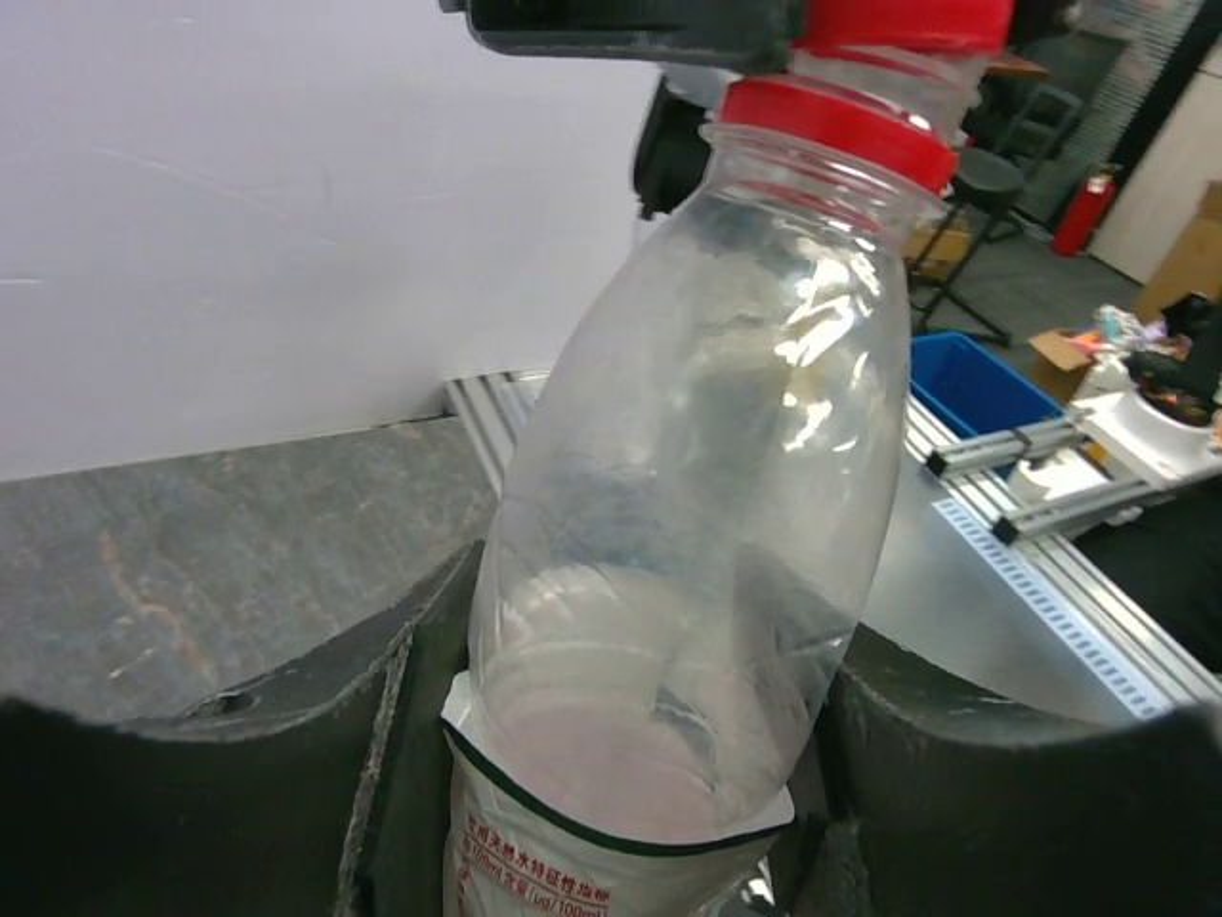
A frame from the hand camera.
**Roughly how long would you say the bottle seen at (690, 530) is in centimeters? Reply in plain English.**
Measured along its longest side, the bottle seen at (690, 530) is about 8.7 centimetres.

